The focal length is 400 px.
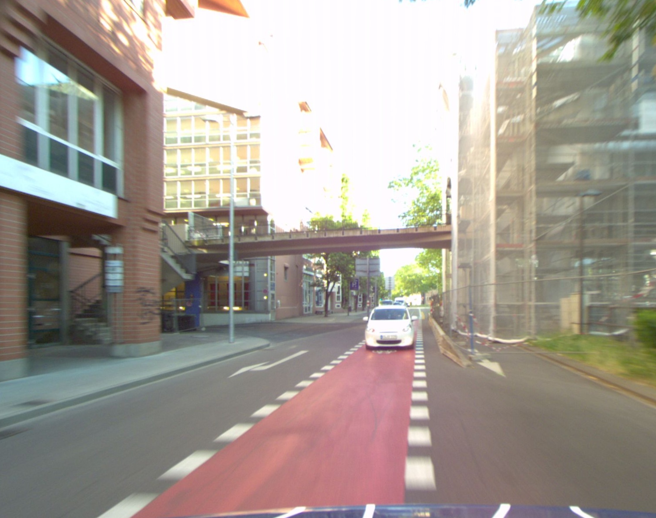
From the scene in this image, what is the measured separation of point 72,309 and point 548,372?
587 inches

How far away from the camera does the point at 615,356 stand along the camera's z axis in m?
7.92

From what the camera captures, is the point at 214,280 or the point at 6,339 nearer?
the point at 6,339

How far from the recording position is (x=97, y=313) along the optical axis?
16270 millimetres

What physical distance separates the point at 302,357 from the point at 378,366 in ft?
10.5

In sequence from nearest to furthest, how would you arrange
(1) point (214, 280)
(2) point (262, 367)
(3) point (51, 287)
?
(2) point (262, 367), (3) point (51, 287), (1) point (214, 280)

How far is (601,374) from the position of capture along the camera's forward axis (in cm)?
730

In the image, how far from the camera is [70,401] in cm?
719

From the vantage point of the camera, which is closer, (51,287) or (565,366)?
(565,366)

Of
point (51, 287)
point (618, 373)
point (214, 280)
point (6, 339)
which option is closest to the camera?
point (618, 373)

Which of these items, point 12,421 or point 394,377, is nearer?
point 12,421

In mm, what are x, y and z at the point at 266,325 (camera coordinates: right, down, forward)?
(-4371, 4977, 29567)

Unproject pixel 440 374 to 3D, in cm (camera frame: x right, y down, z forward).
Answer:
(262, 266, 868)

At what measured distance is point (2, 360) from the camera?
825 centimetres

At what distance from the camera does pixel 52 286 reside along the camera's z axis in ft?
47.6

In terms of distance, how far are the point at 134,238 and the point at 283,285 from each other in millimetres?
24133

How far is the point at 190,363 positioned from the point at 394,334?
21.3 ft

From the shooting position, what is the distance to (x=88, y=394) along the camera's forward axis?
25.3 ft

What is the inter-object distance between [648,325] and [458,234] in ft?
41.4

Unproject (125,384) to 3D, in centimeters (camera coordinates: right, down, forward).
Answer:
(-418, 266, 859)

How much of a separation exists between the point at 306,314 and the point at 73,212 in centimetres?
3322

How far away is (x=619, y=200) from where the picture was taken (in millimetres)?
12366

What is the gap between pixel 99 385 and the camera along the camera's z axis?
27.6ft
